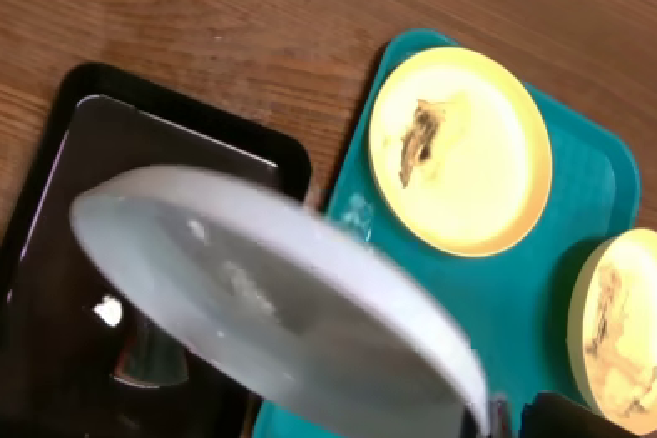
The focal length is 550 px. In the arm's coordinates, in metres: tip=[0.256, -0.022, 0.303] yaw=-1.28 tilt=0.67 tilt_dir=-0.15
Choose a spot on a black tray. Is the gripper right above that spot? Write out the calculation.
Black tray: pixel (40, 338)
Spot straight below the gripper: (120, 327)
Offset right in the image ≈ -0.052 m
Offset up in the image ≈ -0.007 m
Image right, in the arm's axes = (cos(yaw), sin(yaw)) = (cos(-1.28), sin(-1.28)) = (0.287, -0.958)
Image up, in the arm's axes = (-sin(yaw), cos(yaw)) = (0.958, 0.287)
Move = offset right × image right + offset up × image up = -0.052 × (0.287, -0.958) + (-0.007) × (0.958, 0.287) = (-0.022, 0.048) m
Goal = tip + move = (0.256, -0.022) + (-0.022, 0.048) = (0.234, 0.026) m
Length of the move = √((-0.022)² + 0.048²) = 0.053 m
Lined up (within 0.02 m)? 0.053 ≥ 0.02, so no
